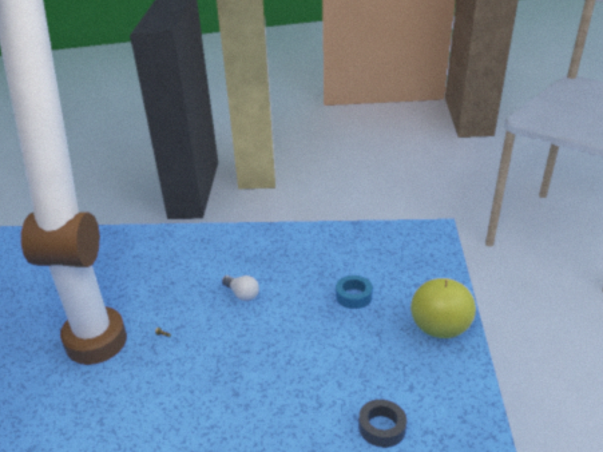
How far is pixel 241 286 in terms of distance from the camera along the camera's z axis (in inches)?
33.81

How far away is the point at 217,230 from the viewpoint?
40.39 inches

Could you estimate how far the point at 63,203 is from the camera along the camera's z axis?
67.9cm

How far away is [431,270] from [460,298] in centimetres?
14.9

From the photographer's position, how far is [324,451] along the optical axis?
2.223ft

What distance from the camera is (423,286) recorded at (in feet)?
2.63

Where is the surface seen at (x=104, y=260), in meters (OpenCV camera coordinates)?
(-0.318, 0.055, 0.971)

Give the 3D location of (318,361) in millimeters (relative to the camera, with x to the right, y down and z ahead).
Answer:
(21, 172, 785)

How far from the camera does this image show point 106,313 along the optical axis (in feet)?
2.59

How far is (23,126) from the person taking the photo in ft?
2.10

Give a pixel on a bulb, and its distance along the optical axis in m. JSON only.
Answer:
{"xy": [242, 286], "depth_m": 0.858}

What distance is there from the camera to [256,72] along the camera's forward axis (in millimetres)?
2309
